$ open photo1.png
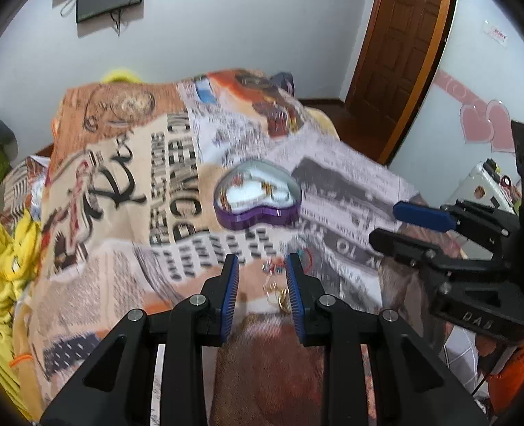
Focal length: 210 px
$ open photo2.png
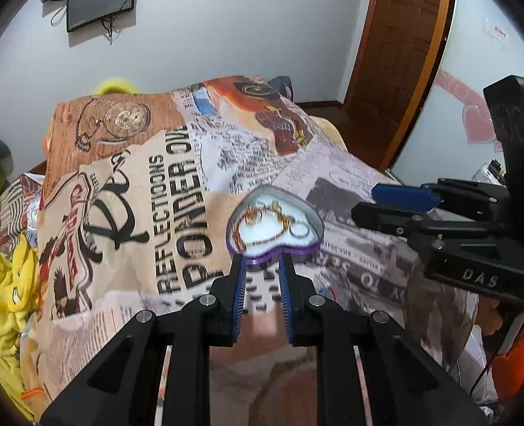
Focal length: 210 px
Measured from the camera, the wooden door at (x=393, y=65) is 119.3 centimeters away.
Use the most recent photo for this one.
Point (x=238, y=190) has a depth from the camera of 28.6 centimeters.
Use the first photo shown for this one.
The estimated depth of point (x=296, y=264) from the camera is 11.0 centimeters.
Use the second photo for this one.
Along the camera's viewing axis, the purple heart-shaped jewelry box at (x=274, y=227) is 22.3 centimeters out.
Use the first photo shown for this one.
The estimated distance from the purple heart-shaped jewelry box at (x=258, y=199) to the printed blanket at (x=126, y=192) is 17.6 centimeters.
